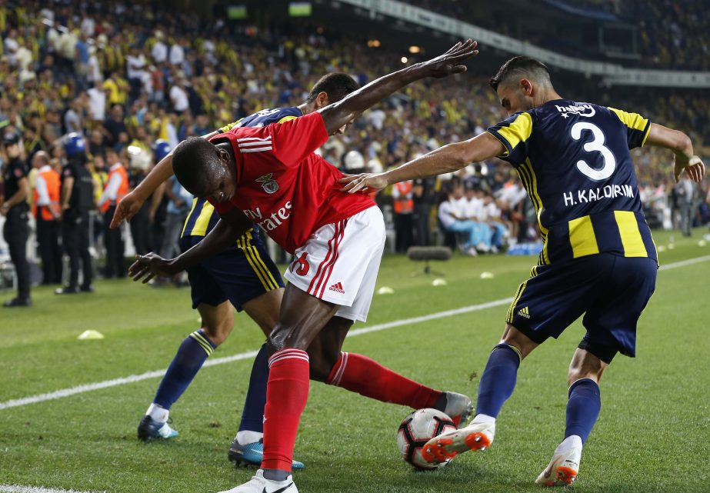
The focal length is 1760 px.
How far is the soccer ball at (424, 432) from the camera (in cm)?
812.5
